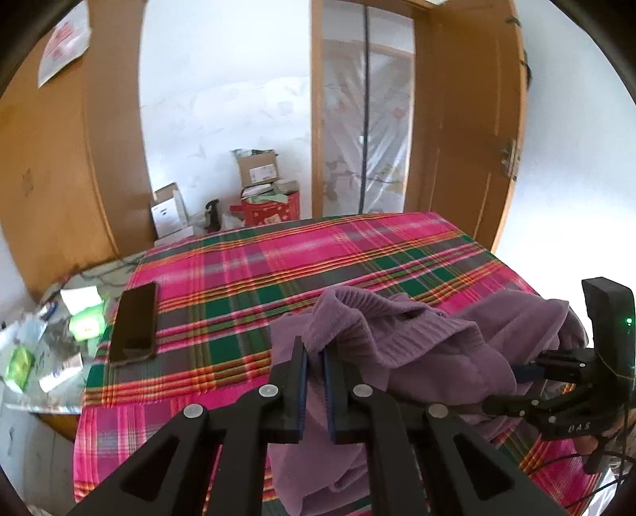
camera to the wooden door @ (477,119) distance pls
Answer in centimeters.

85.2 centimeters

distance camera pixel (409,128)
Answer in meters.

1.576 meters

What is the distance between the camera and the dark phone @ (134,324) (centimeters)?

28.4 centimeters

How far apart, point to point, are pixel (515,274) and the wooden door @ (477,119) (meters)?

1.028 meters

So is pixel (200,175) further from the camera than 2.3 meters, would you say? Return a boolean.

false

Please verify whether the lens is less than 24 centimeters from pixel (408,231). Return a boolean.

false

